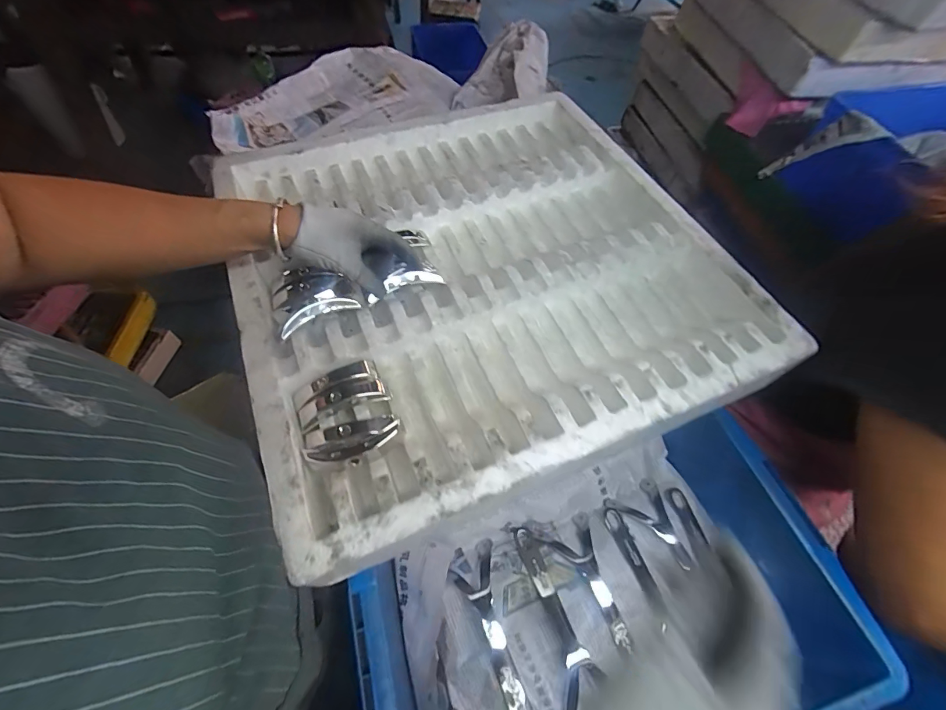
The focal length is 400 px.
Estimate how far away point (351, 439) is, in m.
0.362
